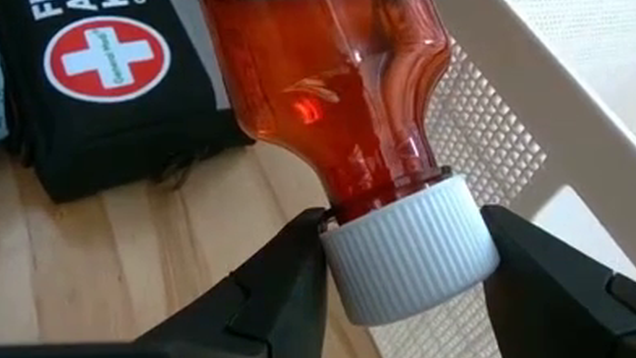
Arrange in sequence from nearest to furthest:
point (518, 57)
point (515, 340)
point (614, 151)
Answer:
1. point (515, 340)
2. point (614, 151)
3. point (518, 57)

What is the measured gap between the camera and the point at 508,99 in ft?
0.51

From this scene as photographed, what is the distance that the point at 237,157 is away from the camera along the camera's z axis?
36.8 centimetres

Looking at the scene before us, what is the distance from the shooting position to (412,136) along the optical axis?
90 mm

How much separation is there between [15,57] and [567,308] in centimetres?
32.3

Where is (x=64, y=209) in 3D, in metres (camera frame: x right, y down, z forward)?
(-0.145, 0.017, 0.317)

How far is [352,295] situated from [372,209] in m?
0.01

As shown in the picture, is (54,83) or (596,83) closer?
(54,83)

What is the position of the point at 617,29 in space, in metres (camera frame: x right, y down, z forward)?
(0.180, -0.090, 0.298)

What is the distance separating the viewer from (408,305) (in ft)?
0.28

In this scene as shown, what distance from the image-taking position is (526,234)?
0.289 feet

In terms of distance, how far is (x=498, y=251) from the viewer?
90 millimetres

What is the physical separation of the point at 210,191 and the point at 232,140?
0.119 feet

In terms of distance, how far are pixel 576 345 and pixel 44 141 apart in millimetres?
285

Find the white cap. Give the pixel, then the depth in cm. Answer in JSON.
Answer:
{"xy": [408, 263], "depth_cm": 8.6}

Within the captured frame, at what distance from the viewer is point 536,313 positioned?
0.08 meters

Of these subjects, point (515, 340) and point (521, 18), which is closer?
point (515, 340)

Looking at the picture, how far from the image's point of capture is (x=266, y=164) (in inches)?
14.53
